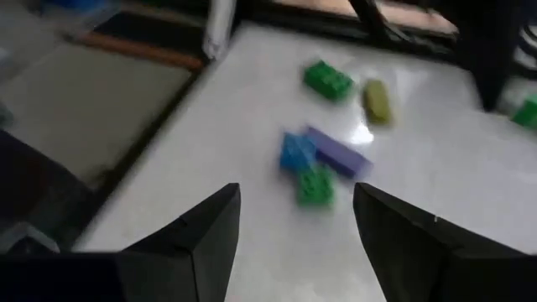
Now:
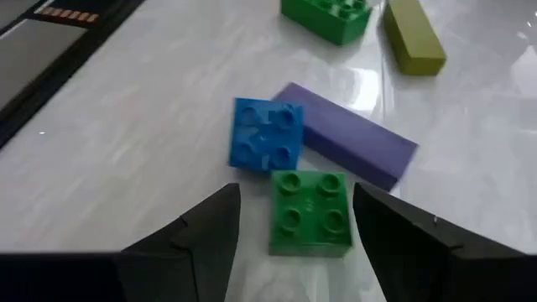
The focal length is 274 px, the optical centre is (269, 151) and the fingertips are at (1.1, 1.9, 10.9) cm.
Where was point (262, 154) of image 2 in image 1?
[294, 160]
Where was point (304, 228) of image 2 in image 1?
[314, 195]
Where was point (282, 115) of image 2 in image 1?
[305, 141]
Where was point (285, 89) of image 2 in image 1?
[308, 131]
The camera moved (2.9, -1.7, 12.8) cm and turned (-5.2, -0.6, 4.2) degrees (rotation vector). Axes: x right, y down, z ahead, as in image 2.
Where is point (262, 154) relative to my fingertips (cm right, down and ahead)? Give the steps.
Match in image 1: (294, 160)
Lens distortion: small
Corrected for the turn = (294, 160) rotated by (5.2, 0.6, -4.2) degrees = (297, 133)
Parallax in x = 297 - 262 = 35 px
Pixels from centre = 297 - 269 = 28 px
Depth = (focal length × move right - pixels from centre × move ahead) / parallax = (274 × 2.9 - 28 × 12.8) / 35 = (794.6 - 358.4) / 35 = 436.2 / 35 = 12.5 cm
Right of the camera = (x - centre x) × depth / focal length = (262 - 269) × 12.5 / 274 = -0.3 cm
Down from the camera = (y - centre y) × depth / focal length = (154 - 151) × 12.5 / 274 = 0.1 cm
Offset = (right, down, depth) - fingertips = (-0.3, 0.1, 12.5) - (1.1, 1.9, 10.9) = (-1.4, -1.8, 1.6) cm
Is that point where the fingertips would close? no
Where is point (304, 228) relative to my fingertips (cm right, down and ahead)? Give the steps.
Match in image 1: (314, 195)
Lens distortion: small
Corrected for the turn = (314, 195) rotated by (5.2, 0.6, -4.2) degrees = (319, 166)
Parallax in y = 166 - 228 = -62 px
Pixels from centre = 166 - 151 = 15 px
Depth = (focal length × move down - pixels from centre × move ahead) / parallax = (274 × (-1.7) - 15 × 12.8) / (-62) = (-465.8 - 192) / (-62) = -657.8 / (-62) = 10.6 cm
Right of the camera = (x - centre x) × depth / focal length = (304 - 269) × 10.6 / 274 = 1.4 cm
Down from the camera = (y - centre y) × depth / focal length = (228 - 151) × 10.6 / 274 = 3.0 cm
Offset = (right, down, depth) - fingertips = (1.4, 3.0, 10.6) - (1.1, 1.9, 10.9) = (0.3, 1.1, -0.3) cm
Is that point where the fingertips would close? yes
